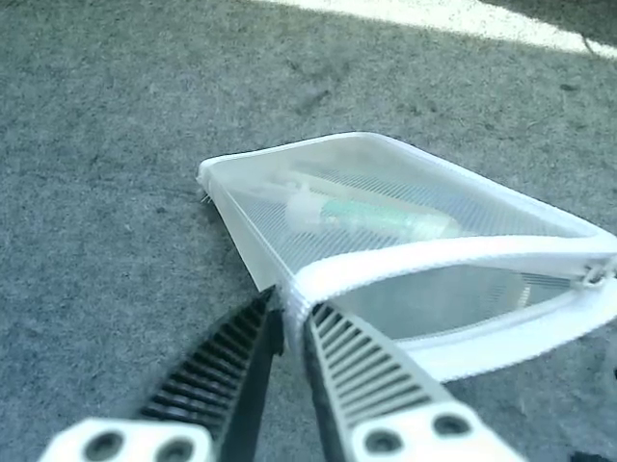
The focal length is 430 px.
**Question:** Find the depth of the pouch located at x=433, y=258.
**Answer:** around 12.7 cm

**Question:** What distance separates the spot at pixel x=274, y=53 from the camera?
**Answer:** around 33.1 cm

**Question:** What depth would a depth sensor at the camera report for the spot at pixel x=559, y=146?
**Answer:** around 30.0 cm

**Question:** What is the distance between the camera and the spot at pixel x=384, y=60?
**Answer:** around 32.5 cm

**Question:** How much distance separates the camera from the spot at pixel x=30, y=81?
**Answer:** around 33.6 cm

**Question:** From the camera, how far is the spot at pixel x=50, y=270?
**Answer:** around 30.4 cm

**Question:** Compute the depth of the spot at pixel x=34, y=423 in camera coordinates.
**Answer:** around 28.2 cm

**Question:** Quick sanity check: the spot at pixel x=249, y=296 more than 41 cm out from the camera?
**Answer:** no

